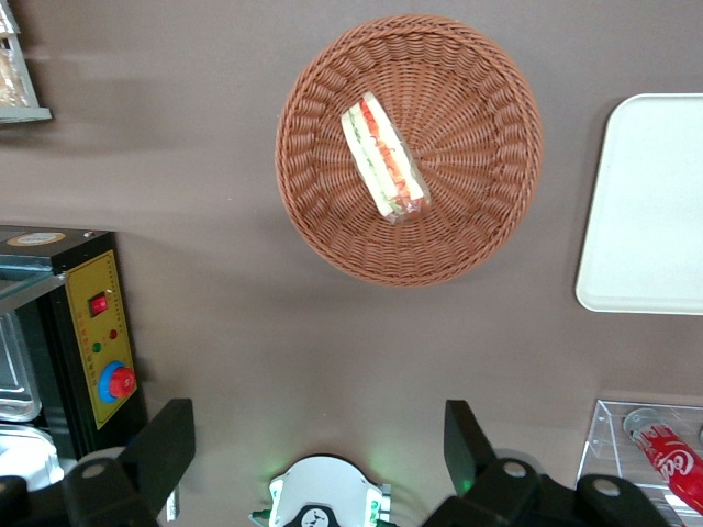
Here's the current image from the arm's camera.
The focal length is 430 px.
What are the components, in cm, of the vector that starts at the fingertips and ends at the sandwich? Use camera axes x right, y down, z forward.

4.0, -16.9, 27.1

